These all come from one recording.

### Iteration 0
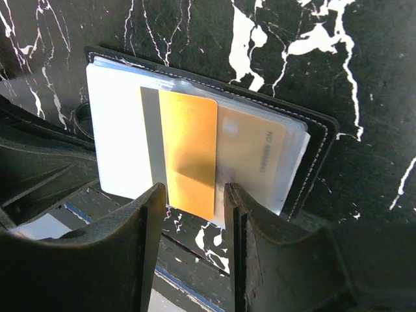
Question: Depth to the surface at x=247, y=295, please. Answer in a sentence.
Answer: From the viewpoint of this photo, the surface at x=247, y=295 is 9.9 cm away.

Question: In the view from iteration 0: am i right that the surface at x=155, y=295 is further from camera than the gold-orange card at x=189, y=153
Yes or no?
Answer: yes

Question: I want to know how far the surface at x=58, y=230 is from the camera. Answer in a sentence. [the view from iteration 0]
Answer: The surface at x=58, y=230 appears at a camera distance of 41.8 cm.


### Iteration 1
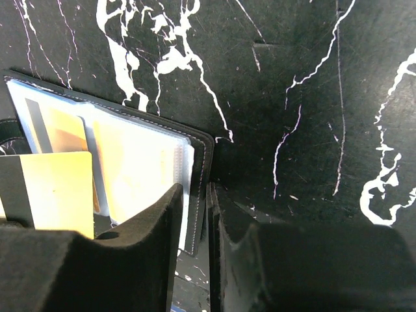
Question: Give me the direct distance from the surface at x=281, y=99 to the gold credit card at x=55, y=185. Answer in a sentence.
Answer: The real-world distance between the surface at x=281, y=99 and the gold credit card at x=55, y=185 is approximately 13.5 cm.

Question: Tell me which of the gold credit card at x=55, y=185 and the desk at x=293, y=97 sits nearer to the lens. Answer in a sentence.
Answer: Checking the gold credit card at x=55, y=185 against the desk at x=293, y=97, the one with less depth is the desk.

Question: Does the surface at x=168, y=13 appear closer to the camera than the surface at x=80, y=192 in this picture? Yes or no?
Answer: yes


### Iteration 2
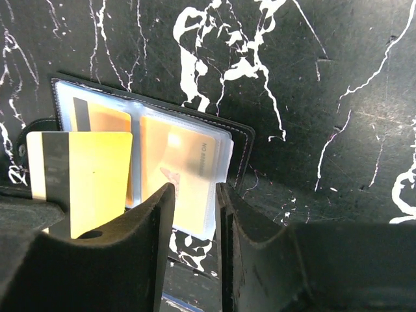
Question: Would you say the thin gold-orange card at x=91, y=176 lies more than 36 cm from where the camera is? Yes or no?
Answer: no

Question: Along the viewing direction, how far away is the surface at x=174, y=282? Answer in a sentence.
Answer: Seen from the camera, the surface at x=174, y=282 lies at a depth of 27.6 cm.

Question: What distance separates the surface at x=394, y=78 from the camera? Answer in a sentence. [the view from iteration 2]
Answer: Relative to the camera, the surface at x=394, y=78 sits at a depth of 11.7 cm.

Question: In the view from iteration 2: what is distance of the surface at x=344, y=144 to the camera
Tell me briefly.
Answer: The depth of the surface at x=344, y=144 is 14.0 cm.


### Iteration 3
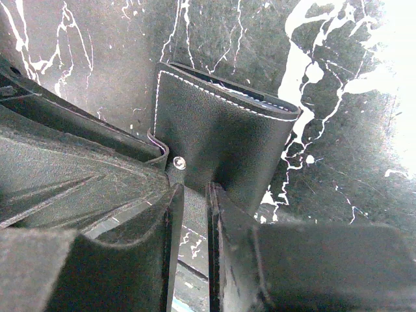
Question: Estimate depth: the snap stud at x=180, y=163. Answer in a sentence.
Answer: The snap stud at x=180, y=163 appears at a camera distance of 15.3 cm.

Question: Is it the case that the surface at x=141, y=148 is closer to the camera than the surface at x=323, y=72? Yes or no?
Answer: no

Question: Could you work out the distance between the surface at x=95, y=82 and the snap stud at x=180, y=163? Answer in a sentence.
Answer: A straight line from the surface at x=95, y=82 to the snap stud at x=180, y=163 would be 8.7 cm long.

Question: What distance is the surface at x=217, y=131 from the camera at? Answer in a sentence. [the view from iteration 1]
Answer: The camera is separated from the surface at x=217, y=131 by 13.0 cm.

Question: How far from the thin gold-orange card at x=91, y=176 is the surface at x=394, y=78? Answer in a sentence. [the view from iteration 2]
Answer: The estimated distance from the thin gold-orange card at x=91, y=176 to the surface at x=394, y=78 is 16.9 cm.

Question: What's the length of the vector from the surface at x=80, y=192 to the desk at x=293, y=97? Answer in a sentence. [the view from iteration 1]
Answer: The desk at x=293, y=97 lies at a distance from the surface at x=80, y=192 of about 13.6 cm.

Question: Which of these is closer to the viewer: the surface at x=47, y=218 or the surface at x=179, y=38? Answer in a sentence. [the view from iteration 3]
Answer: Weighing the surface at x=47, y=218 against the surface at x=179, y=38 for camera distance, the nearer is the surface at x=47, y=218.

